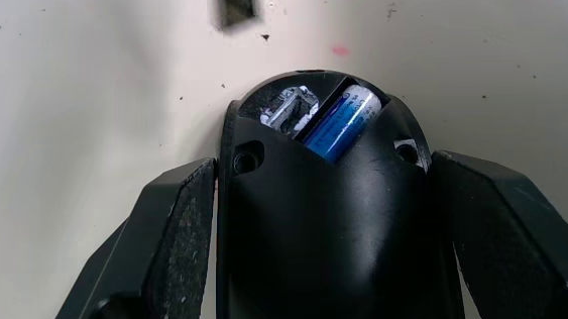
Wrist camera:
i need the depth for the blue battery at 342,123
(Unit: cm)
~10.1 cm
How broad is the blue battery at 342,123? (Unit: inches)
~0.4 in
